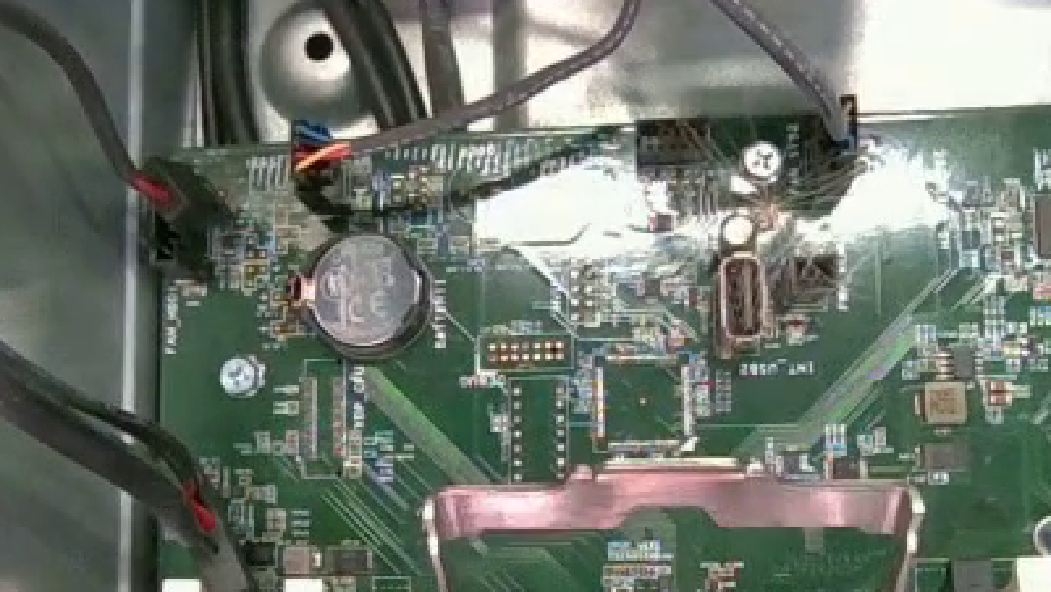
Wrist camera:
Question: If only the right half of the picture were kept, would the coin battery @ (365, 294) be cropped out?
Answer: Yes

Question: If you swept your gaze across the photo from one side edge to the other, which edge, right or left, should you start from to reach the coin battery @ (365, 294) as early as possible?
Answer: Left

